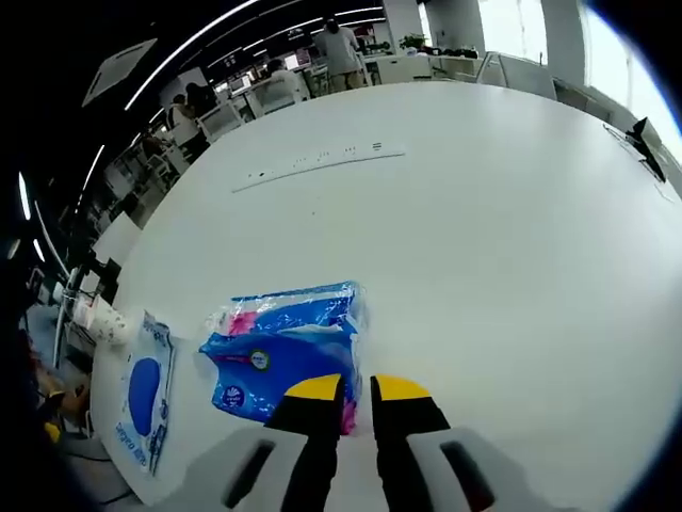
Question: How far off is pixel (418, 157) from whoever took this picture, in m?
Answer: ~0.267 m

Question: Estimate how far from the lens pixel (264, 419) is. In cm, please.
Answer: ~13.2 cm

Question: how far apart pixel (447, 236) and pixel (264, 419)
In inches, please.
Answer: ~8.4 in

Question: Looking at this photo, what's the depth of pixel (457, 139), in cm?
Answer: ~28.1 cm

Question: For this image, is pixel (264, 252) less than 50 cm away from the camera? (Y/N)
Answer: Y

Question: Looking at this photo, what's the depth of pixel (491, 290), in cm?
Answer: ~15.0 cm

